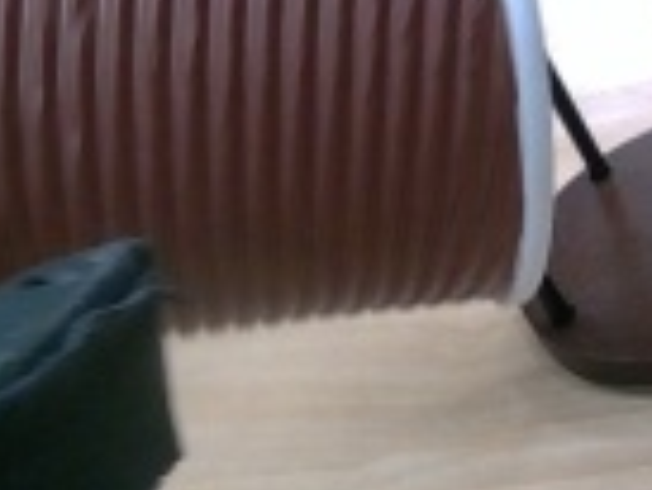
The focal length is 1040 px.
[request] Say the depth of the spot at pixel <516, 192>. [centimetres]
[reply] Its depth is about 11.8 centimetres.
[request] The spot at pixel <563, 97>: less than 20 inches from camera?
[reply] Yes.
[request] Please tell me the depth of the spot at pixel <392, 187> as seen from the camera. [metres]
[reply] Maybe 0.110 metres.
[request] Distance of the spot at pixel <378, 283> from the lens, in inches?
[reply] The depth is 5.4 inches.
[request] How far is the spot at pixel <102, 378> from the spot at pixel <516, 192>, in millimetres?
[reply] Approximately 50 millimetres.
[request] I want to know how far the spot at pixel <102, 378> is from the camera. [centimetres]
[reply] Approximately 9.5 centimetres.
